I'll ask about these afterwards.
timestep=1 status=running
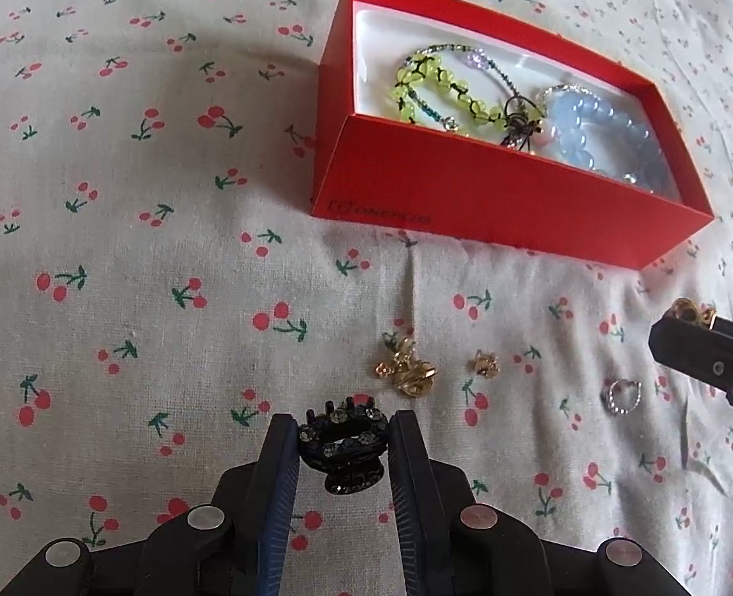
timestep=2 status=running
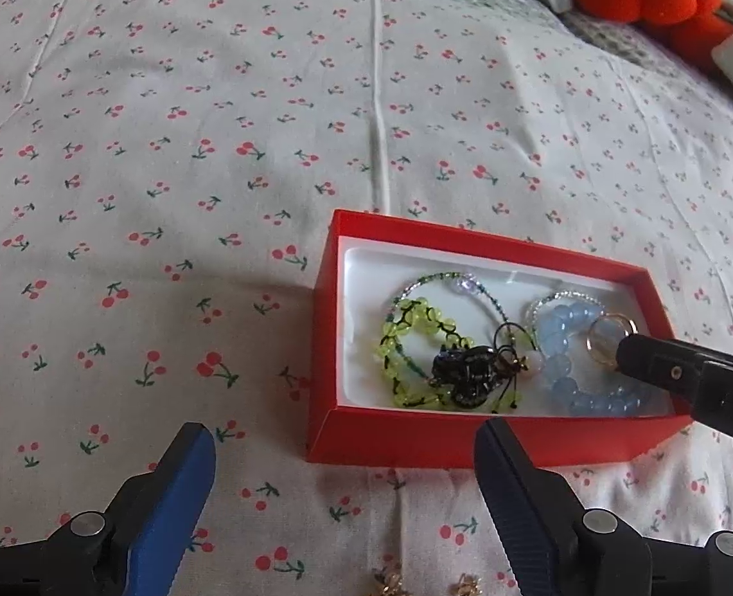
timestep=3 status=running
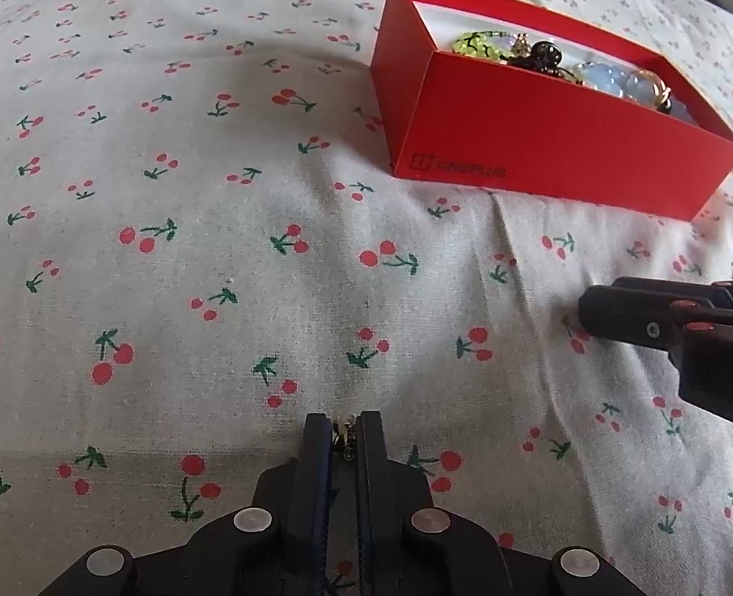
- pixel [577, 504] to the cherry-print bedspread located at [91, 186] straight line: 19.6 centimetres
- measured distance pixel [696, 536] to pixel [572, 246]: 12.5 centimetres
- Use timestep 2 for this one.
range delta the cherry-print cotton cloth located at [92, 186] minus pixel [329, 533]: 7.5 centimetres
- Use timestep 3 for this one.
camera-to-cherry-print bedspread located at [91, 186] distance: 15.2 centimetres
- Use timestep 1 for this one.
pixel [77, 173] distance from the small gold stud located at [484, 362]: 17.8 centimetres
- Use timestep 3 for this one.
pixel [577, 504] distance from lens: 11.8 centimetres
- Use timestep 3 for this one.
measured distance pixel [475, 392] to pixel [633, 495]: 6.2 centimetres
